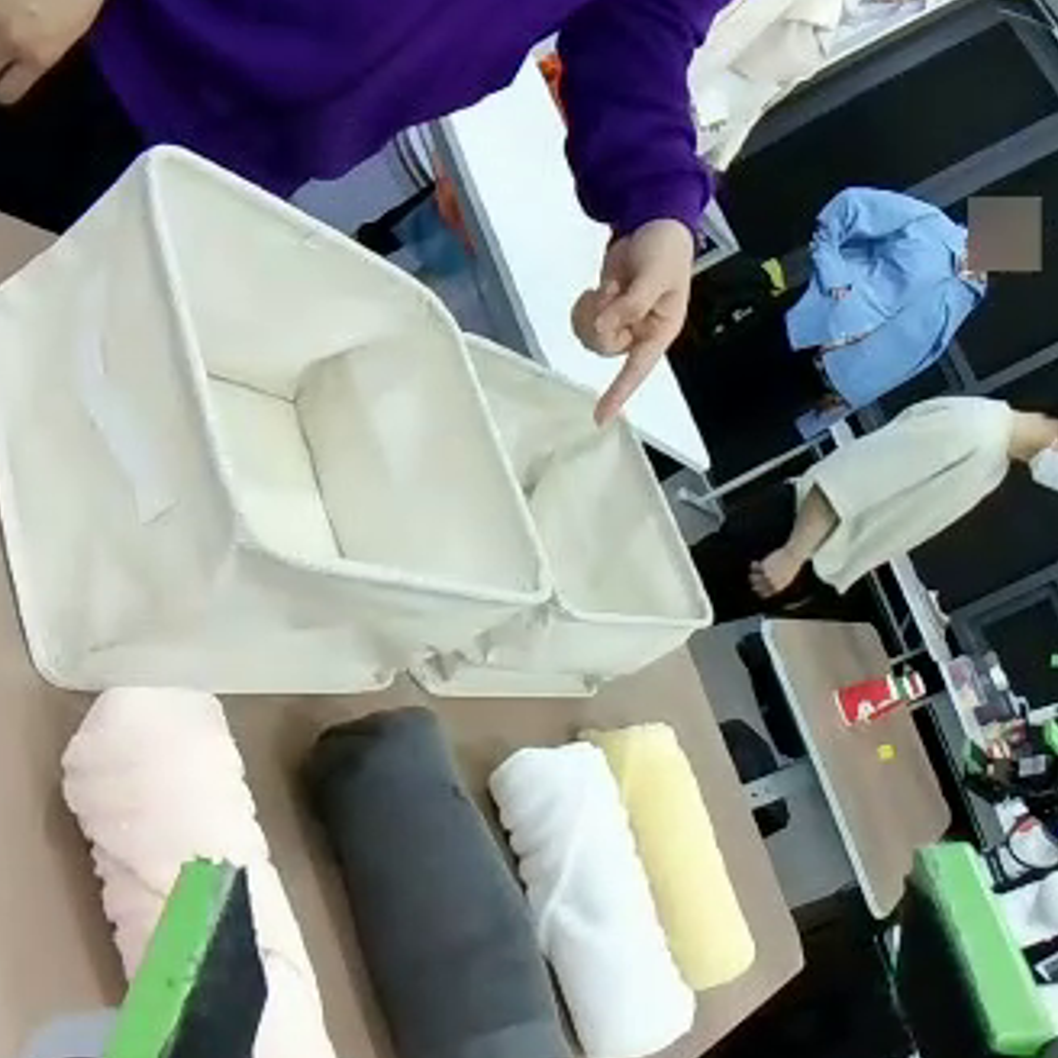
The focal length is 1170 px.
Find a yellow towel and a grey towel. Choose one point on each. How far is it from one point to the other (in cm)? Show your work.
Yellow towel: pixel (666, 804), depth ≈ 90.2 cm
Grey towel: pixel (443, 924), depth ≈ 56.3 cm
Offset in the image plane ≈ 14.0 cm
Depth offset = 90.2 − 56.3 = 33.9 cm
Total distance = √(offset in the image plane² + depth offset²) = √(14.0² + 33.9²) = 36.7 cm
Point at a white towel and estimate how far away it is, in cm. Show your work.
Position in the image: (627, 998)
Edge pixels: (537, 749), (647, 1056)
Apparent size = √((647 − 537)² + (1056 − 749)²) = 326 px
Physical size ≈ 21.1 cm
Depth = focal length × physical size / apparent size = 1170 × 21.1 / 326 = 75.7 cm
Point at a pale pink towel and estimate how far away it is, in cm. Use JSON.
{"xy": [156, 778], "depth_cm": 43.9}
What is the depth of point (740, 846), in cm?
116.4
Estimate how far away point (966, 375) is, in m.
4.216
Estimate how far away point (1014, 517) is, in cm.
414.0
